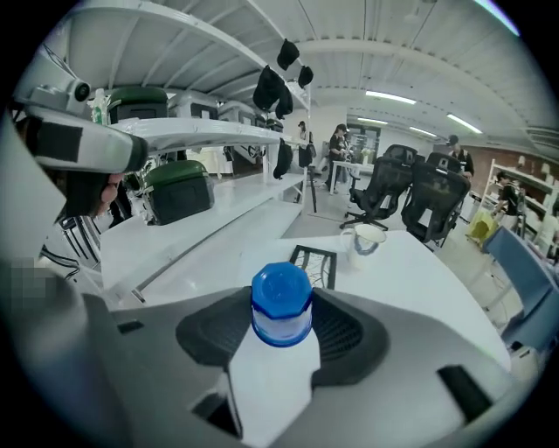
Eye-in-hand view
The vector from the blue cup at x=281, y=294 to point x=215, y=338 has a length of 0.06 metres.
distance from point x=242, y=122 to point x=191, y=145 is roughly 0.42 metres
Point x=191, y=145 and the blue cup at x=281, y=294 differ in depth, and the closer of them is the blue cup at x=281, y=294.
